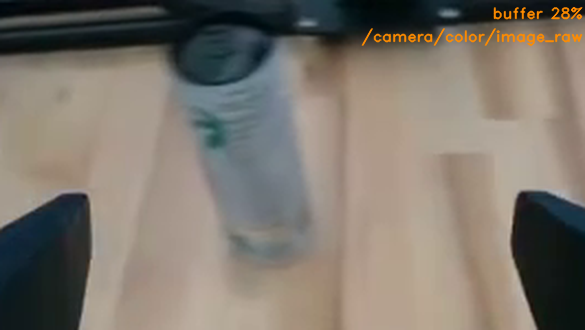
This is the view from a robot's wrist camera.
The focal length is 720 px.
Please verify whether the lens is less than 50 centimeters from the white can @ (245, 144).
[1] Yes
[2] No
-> [1]
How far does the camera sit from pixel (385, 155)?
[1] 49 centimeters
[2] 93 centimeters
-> [1]
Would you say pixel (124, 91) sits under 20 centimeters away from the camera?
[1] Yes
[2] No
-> [2]
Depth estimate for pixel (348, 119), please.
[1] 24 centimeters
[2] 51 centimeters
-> [2]
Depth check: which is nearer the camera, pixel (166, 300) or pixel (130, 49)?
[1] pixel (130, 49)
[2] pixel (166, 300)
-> [2]
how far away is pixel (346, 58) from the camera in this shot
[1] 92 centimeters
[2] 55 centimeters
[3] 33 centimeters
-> [2]
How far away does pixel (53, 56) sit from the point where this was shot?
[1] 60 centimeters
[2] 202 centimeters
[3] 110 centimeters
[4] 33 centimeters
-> [1]
